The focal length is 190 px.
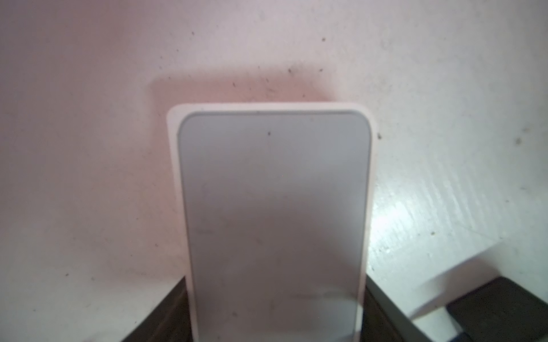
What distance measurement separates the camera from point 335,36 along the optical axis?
0.248ft

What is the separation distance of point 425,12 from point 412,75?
0.022 meters

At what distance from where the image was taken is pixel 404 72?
78 mm

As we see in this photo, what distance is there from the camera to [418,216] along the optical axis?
0.301 ft

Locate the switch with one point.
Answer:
(274, 207)

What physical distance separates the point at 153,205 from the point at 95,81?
0.180 feet

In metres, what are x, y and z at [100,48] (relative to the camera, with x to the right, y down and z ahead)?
(-0.071, -0.045, 0.078)

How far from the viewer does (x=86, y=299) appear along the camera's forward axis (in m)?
0.102

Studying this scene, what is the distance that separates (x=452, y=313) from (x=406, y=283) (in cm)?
2.7

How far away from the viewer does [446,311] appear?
0.104 meters

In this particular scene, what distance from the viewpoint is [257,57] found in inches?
3.05

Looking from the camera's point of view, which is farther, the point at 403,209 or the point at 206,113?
the point at 403,209

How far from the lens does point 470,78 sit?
79 millimetres

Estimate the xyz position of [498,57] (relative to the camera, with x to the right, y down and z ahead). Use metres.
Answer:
(0.090, -0.042, 0.077)

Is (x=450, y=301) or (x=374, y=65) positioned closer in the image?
(x=374, y=65)

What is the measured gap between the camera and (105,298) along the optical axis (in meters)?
0.102
